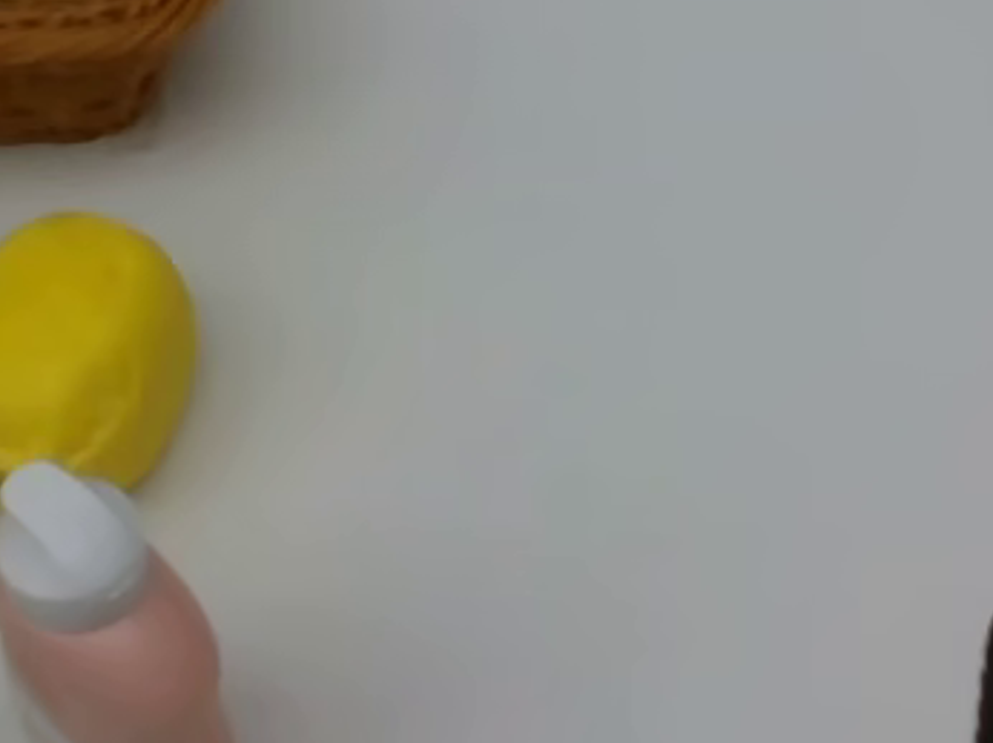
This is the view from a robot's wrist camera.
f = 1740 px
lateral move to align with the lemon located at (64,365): left by 0.056 m
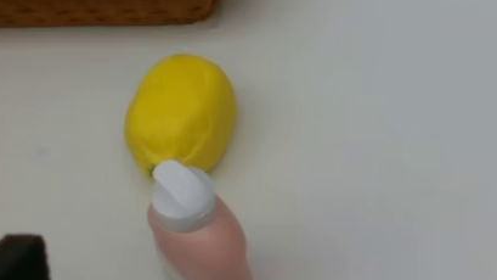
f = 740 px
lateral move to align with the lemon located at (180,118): left by 0.056 m
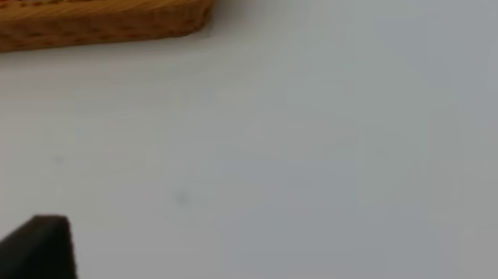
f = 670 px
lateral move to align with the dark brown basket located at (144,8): left by 0.098 m
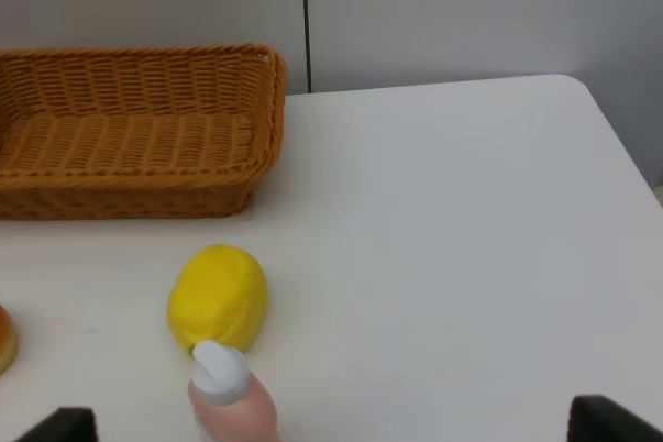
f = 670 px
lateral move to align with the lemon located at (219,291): left by 0.055 m
